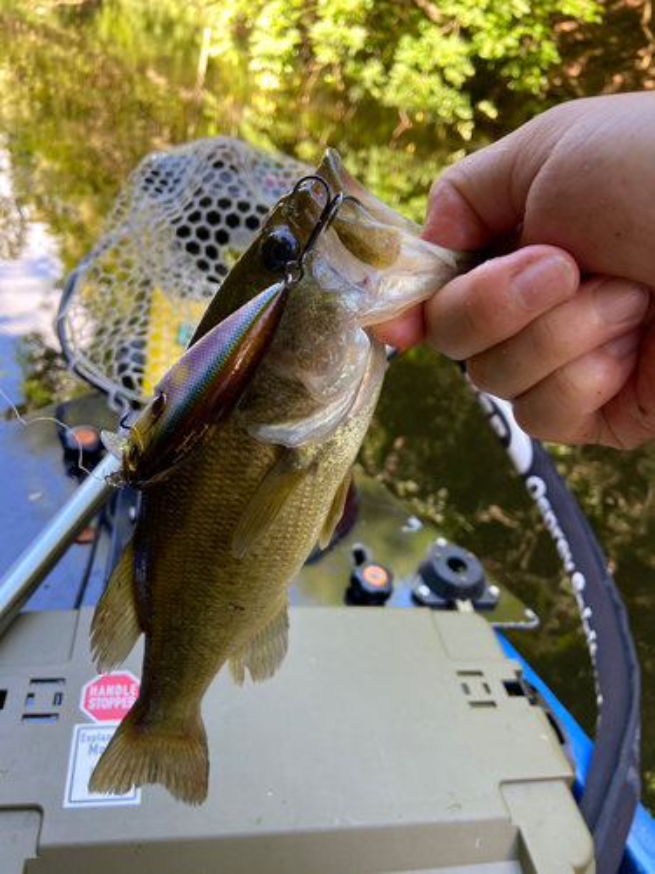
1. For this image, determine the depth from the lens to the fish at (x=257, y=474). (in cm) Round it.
32
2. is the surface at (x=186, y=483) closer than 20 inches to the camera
Yep
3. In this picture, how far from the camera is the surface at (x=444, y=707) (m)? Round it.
0.40
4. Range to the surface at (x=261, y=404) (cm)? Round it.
31
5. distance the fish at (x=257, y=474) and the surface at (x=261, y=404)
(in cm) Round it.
3
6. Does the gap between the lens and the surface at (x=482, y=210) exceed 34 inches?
Nope
